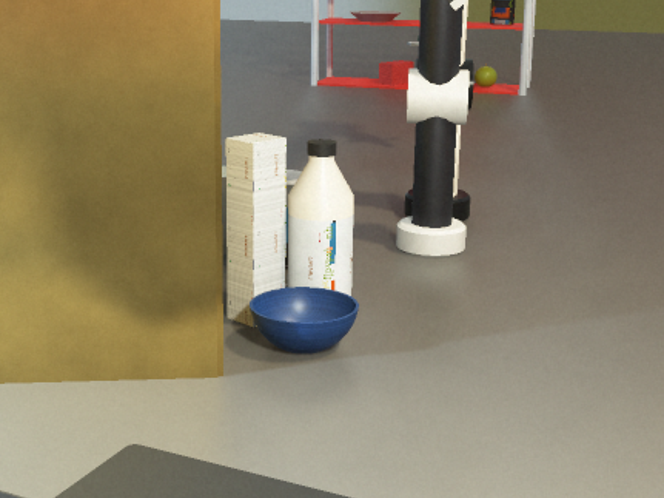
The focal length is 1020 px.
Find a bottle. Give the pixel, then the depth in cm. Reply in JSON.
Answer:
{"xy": [321, 222], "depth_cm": 103.2}

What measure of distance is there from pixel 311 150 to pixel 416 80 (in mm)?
276

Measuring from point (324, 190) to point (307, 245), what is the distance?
2.35 inches

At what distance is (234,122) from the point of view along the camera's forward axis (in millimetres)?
2287

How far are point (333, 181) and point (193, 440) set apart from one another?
0.335 meters

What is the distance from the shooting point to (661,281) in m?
1.226

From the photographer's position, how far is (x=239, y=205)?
102.5 cm

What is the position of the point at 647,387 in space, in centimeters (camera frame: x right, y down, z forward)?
(28.3, 12.4, 92.5)

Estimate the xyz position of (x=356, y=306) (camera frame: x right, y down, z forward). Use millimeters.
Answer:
(24, 55, 992)

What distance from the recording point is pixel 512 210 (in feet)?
5.080

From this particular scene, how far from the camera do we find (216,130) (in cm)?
86.5

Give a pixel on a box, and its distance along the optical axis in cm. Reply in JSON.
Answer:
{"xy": [254, 219], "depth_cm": 101.7}

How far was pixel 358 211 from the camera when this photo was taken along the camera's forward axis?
59.91 inches

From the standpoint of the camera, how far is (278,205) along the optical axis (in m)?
1.038

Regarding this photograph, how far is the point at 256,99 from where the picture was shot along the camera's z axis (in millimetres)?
2646

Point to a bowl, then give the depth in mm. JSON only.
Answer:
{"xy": [304, 310], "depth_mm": 1041}
